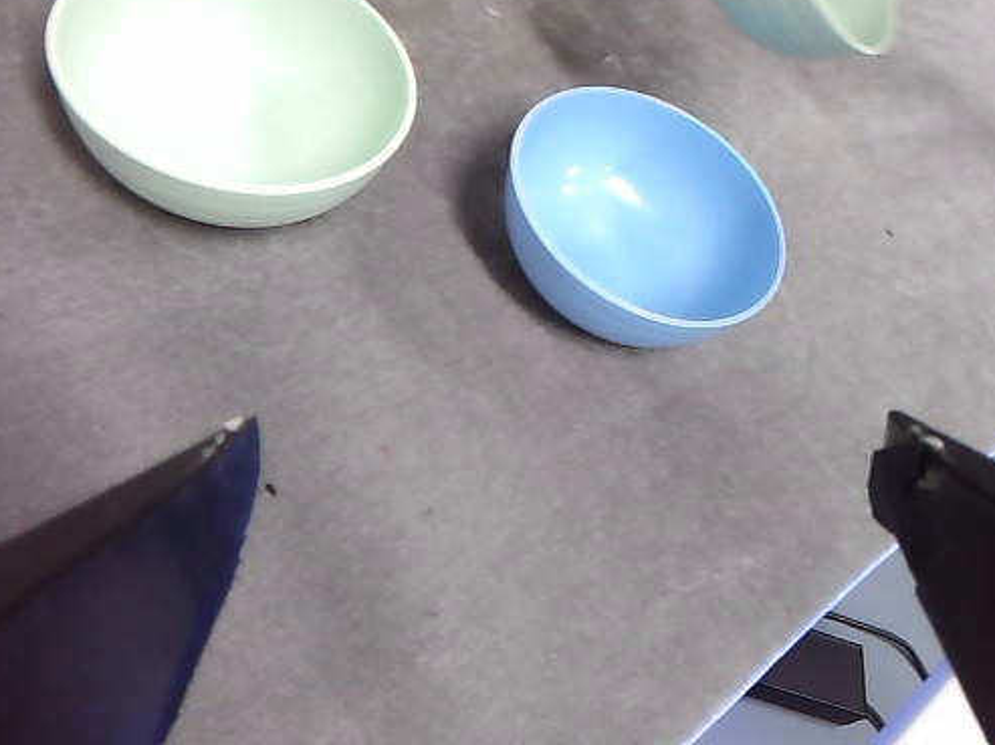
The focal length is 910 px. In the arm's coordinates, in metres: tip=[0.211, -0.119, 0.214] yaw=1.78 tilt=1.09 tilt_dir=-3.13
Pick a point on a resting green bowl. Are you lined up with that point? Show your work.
Resting green bowl: at (233, 77)
Where the gripper would land if lowered vertically: below the image
Gap right in the image ≈ -0.092 m
Gap up in the image ≈ 0.266 m
Image right, in the arm's axes = (cos(yaw), sin(yaw)) = (cos(1.78), sin(1.78)) = (-0.208, 0.978)
Image up, in the arm's axes = (-sin(yaw), cos(yaw)) = (-0.978, -0.208)
Move = gap right × image right + gap up × image up = -0.092 × (-0.208, 0.978) + 0.266 × (-0.978, -0.208) = (-0.241, -0.145) m
Target = tip + move = (0.211, -0.119) + (-0.241, -0.145) = (-0.030, -0.264) m
Distance to move = √((-0.241)² + (-0.145)²) = 0.281 m
Lined up (within 0.02 m)? 0.281 ≥ 0.02, so no
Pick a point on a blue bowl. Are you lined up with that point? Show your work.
Blue bowl: at (646, 210)
Where the gripper would land if lowered vertically: below the image
Gap right in the image ≈ 0.115 m
Gap up in the image ≈ 0.259 m
Image right, in the arm's axes = (cos(yaw), sin(yaw)) = (cos(1.78), sin(1.78)) = (-0.208, 0.978)
Image up, in the arm's axes = (-sin(yaw), cos(yaw)) = (-0.978, -0.208)
Move = gap right × image right + gap up × image up = 0.115 × (-0.208, 0.978) + 0.259 × (-0.978, -0.208) = (-0.277, 0.059) m
Target = tip + move = (0.211, -0.119) + (-0.277, 0.059) = (-0.066, -0.060) m
Distance to move = √((-0.277)² + 0.059²) = 0.283 m
Lined up (within 0.02 m)? 0.283 ≥ 0.02, so no
